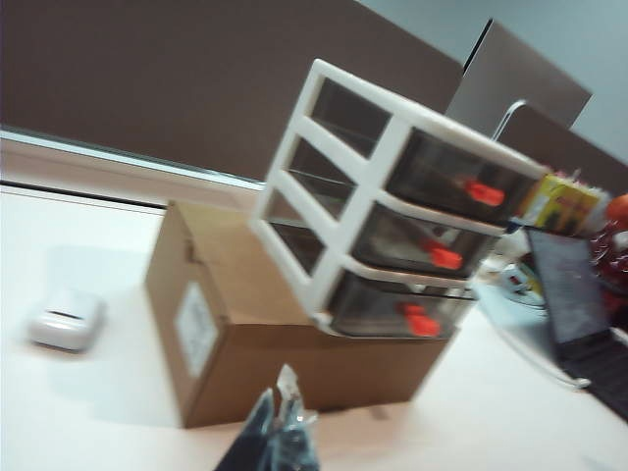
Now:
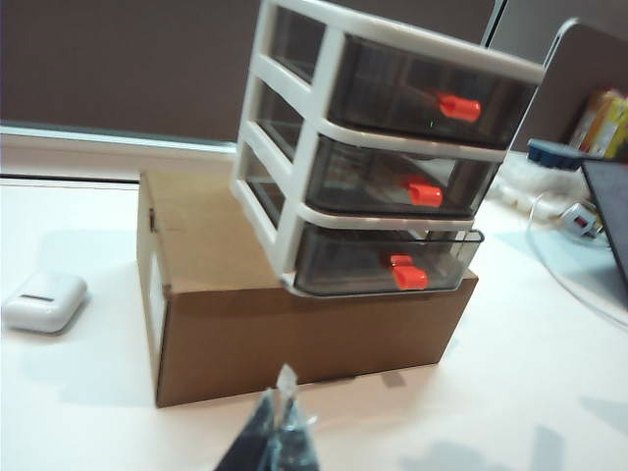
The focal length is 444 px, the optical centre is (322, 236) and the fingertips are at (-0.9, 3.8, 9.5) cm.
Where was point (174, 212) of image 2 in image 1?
[210, 245]
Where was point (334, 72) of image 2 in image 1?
[396, 155]
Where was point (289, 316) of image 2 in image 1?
[315, 351]
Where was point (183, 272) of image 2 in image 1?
[235, 305]
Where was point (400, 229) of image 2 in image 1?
[411, 283]
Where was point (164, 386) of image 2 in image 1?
[197, 408]
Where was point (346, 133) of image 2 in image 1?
[397, 204]
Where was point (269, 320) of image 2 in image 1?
[298, 353]
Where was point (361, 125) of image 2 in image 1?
[409, 198]
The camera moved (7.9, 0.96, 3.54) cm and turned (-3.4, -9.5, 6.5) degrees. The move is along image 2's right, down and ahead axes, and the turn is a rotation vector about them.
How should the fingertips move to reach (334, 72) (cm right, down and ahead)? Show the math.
Match in image 1: (396, 155)
Lens distortion: small
Without the rotation = (396, 155) rotated by (3.4, 9.5, -6.5) degrees = (464, 111)
Parallax in x = 464 − 334 = 130 px
Pixels from centre = 464 − 322 = 142 px
Depth = (focal length × move right − pixels from centre × move ahead) / parallax = (444 × 7.9 − 142 × 3.54) / 130 = (3507.6 − 502.68) / 130 = 3004.92 / 130 = 23.1 cm
Right of the camera = (x − centre x) × depth / focal length = (334 − 322) × 23.1 / 444 = 0.6 cm
Down from the camera = (y − centre y) × depth / focal length = (72 − 236) × 23.1 / 444 = -8.5 cm
Offset = (right, down, depth) − fingertips = (0.6, -8.5, 23.1) − (-0.9, 3.8, 9.5) = (1.5, -12.3, 13.6) cm
Between the fingers? no
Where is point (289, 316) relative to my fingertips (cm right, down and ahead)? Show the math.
Match in image 1: (315, 351)
Lens distortion: small
Without the rotation = (315, 351) rotated by (3.4, 9.5, -6.5) degrees = (400, 320)
Parallax in x = 400 − 289 = 111 px
Pixels from centre = 400 − 322 = 78 px
Depth = (focal length × move right − pixels from centre × move ahead) / parallax = (444 × 7.9 − 78 × 3.54) / 111 = (3507.6 − 276.12) / 111 = 3231.48 / 111 = 29.1 cm
Right of the camera = (x − centre x) × depth / focal length = (289 − 322) × 29.1 / 444 = -2.2 cm
Down from the camera = (y − centre y) × depth / focal length = (316 − 236) × 29.1 / 444 = 5.2 cm
Offset = (right, down, depth) − fingertips = (-2.2, 5.2, 29.1) − (-0.9, 3.8, 9.5) = (-1.3, 1.4, 19.6) cm
Between the fingers? no
